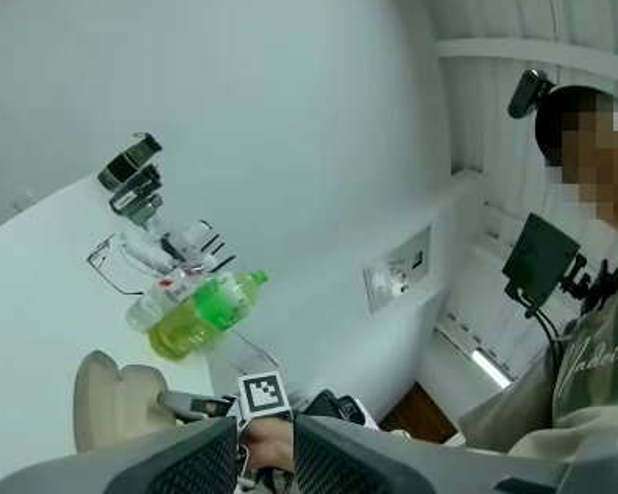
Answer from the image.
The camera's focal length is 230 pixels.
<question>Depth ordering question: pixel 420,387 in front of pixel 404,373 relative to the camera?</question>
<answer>No.</answer>
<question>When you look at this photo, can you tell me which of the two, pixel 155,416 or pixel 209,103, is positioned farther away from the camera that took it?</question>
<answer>pixel 209,103</answer>
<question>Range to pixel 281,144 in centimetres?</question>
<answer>112.9</answer>
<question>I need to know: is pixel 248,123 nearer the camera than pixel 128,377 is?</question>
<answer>No.</answer>
